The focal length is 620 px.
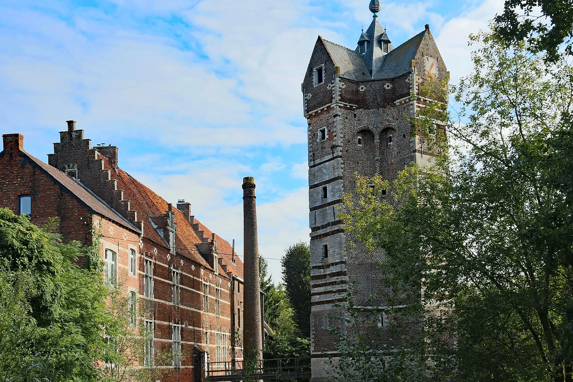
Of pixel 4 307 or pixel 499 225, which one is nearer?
pixel 4 307

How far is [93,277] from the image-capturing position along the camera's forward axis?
21334 millimetres

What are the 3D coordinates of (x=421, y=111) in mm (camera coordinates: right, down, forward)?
(4971, -2925, 22800)

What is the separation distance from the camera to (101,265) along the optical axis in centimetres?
2237

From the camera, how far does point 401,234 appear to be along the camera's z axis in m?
21.3

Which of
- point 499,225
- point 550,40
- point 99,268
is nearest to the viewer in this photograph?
point 550,40

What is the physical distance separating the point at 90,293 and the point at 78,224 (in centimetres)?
349

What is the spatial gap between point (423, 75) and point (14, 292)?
23999 millimetres

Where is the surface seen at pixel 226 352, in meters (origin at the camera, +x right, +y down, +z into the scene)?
(-4.05, 10.97, 41.84)

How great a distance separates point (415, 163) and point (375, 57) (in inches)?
328

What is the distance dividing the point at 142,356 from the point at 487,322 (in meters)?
12.7

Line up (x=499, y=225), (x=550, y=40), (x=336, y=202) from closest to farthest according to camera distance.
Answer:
1. (x=550, y=40)
2. (x=499, y=225)
3. (x=336, y=202)

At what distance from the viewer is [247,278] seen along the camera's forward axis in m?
40.3

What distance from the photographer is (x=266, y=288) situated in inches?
2254

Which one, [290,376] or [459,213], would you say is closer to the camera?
[459,213]

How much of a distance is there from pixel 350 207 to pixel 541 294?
14.5 metres

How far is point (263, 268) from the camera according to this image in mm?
62765

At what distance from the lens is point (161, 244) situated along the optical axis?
1159 inches

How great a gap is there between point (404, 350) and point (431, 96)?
15.6 meters

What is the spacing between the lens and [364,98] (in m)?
33.5

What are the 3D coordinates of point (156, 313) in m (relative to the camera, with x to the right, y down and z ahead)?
(-6.04, 5.69, 28.62)

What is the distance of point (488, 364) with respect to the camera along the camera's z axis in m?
17.0

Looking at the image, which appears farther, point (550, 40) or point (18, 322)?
point (18, 322)
